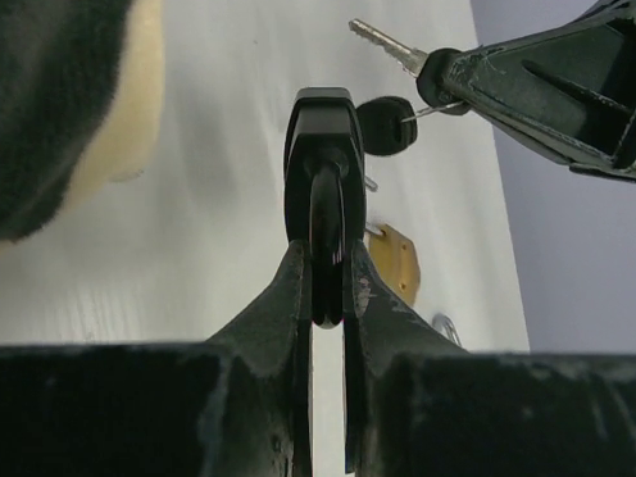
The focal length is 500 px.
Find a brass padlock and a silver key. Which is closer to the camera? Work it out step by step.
Brass padlock: at (394, 253), depth: about 31.3 cm
Silver key: at (413, 58), depth: about 20.6 cm
Compare the depths: 20.6 < 31.3
Answer: silver key
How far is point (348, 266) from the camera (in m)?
0.12
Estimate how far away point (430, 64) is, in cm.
20.3
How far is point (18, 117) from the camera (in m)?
0.07
